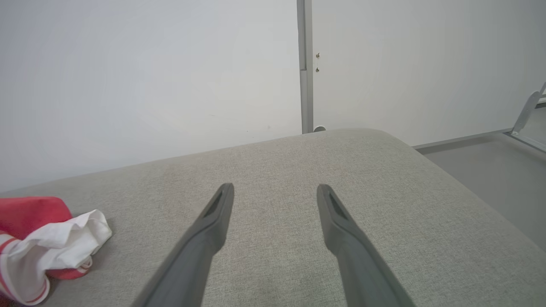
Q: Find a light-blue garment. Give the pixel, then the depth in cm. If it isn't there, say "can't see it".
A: can't see it
